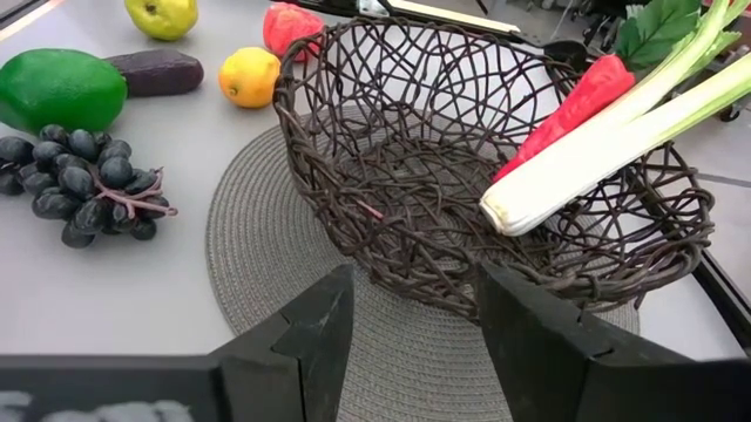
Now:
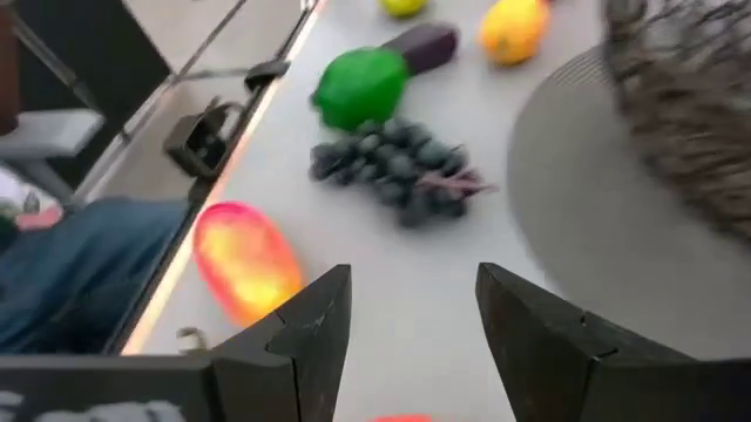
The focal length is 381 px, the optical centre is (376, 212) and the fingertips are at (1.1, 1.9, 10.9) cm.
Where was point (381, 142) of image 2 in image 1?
[61, 151]
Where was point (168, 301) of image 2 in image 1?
out of view
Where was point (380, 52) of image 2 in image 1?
[95, 60]
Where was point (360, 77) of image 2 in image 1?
[59, 80]
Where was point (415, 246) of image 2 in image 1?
[80, 268]
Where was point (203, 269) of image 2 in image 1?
out of view
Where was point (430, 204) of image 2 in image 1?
[104, 222]
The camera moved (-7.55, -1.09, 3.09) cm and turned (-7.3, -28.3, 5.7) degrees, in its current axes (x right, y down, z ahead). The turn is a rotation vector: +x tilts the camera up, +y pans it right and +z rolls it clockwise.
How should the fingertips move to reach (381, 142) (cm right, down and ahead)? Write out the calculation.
In image 1: (61, 151)
Lens distortion: small
Corrected for the turn = (61, 151) rotated by (7.3, 28.3, -5.7) degrees = (291, 136)
Disparity in x = 291 − 381 = -90 px
Pixels from centre = 291 − 376 = -85 px
Depth = (focal length × move right − pixels from centre × move ahead) ÷ disparity = (381 × (-7.55) − (-85) × 3.09) ÷ (-90) = (-2876.55 − (-262.65)) ÷ (-90) = -2613.9 ÷ (-90) = 29.0 cm
Right of the camera = (x − centre x) × depth ÷ focal length = (381 − 376) × 29.0 ÷ 381 = 0.4 cm
Down from the camera = (y − centre y) × depth ÷ focal length = (142 − 212) × 29.0 ÷ 381 = -5.3 cm
Offset = (right, down, depth) − fingertips = (0.4, -5.3, 29.0) − (1.1, 1.9, 10.9) = (-0.7, -7.2, 18.1) cm
If I closed now, would that point be between the fingertips? no
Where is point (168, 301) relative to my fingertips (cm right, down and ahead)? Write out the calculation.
In image 1: out of view, so can't triangulate
Depth by eye ≈ 29.6 cm
Right of the camera ≈ -16.4 cm
Down from the camera ≈ 7.1 cm
Offset = (right, down, depth) − fingertips = (-16.4, 7.1, 29.6) − (1.1, 1.9, 10.9) = (-17.5, 5.2, 18.7) cm
If I closed now, would that point be between the fingertips? no
